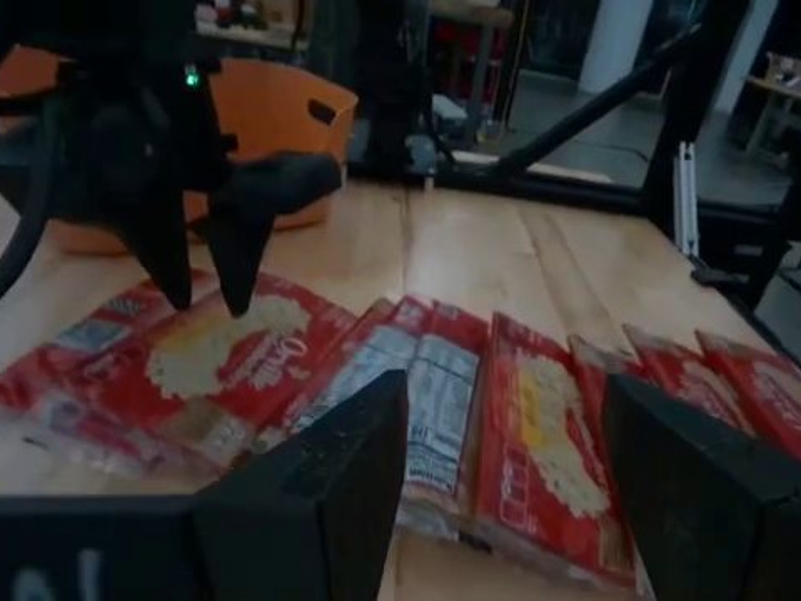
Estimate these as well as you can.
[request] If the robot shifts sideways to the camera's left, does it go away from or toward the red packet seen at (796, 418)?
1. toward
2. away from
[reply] 2. away from
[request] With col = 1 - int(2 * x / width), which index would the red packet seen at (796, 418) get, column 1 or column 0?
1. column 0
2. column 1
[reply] 1. column 0
